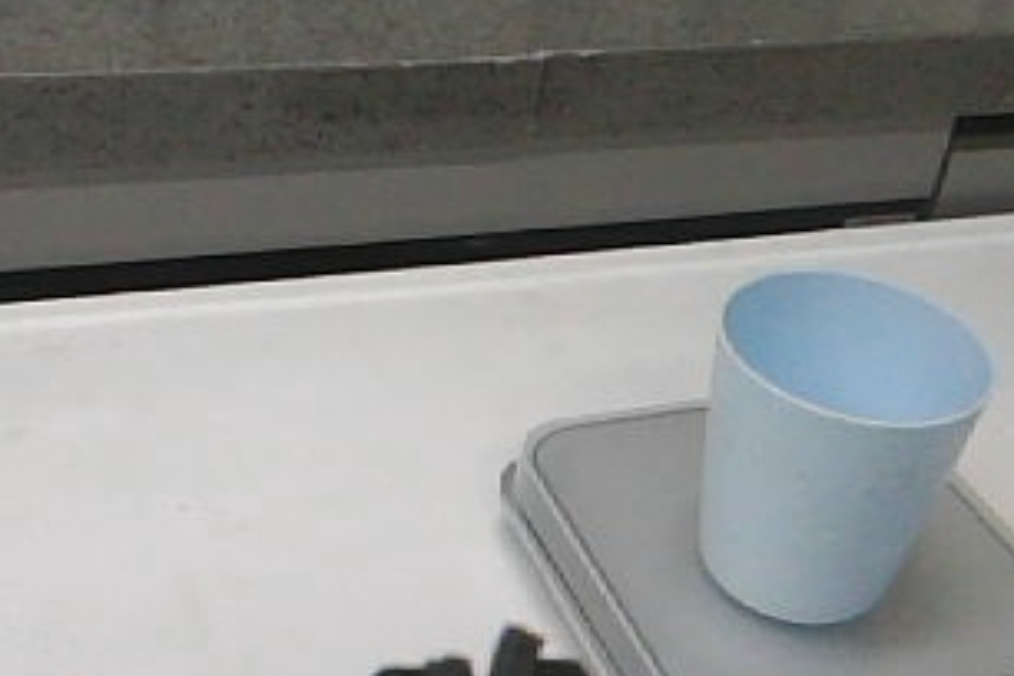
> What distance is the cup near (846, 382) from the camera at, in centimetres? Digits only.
47.7
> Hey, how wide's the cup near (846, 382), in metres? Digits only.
0.065
